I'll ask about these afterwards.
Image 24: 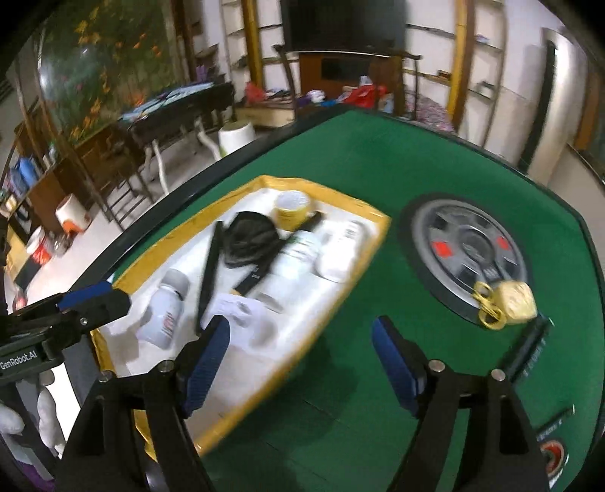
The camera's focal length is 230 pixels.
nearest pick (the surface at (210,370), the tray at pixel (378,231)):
the surface at (210,370)
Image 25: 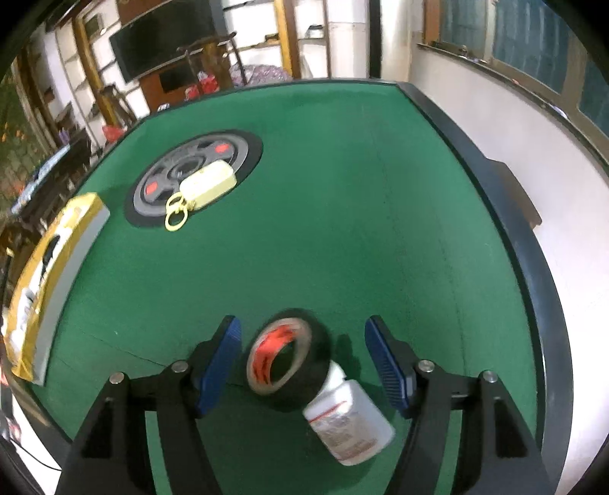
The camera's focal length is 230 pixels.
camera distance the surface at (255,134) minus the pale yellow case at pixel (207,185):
4 in
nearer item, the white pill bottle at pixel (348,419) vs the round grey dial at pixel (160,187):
the white pill bottle
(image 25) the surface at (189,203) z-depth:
9 in
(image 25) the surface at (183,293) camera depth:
7 in
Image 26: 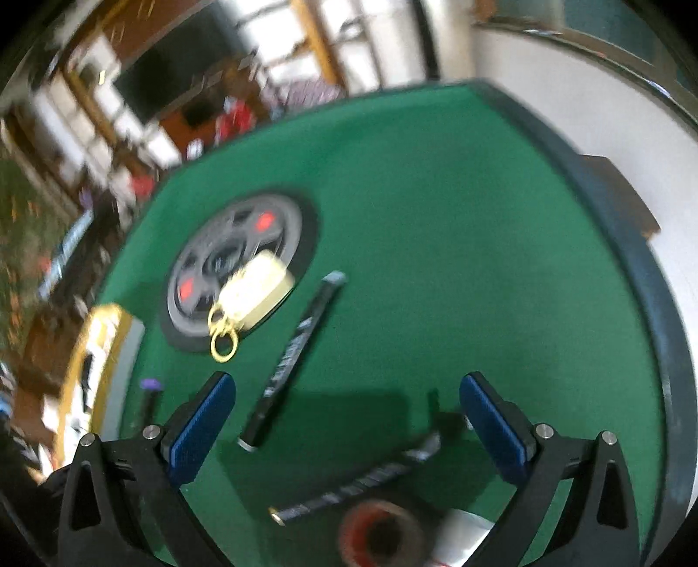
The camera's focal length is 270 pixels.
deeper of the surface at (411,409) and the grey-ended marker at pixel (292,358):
the grey-ended marker at pixel (292,358)
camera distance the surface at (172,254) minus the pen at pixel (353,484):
9 in
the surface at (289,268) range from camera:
10 in
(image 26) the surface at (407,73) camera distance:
59 in
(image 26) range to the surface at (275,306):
9 in
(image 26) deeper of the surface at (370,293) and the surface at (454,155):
the surface at (454,155)
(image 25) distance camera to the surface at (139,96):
65 in
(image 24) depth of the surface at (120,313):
5 in
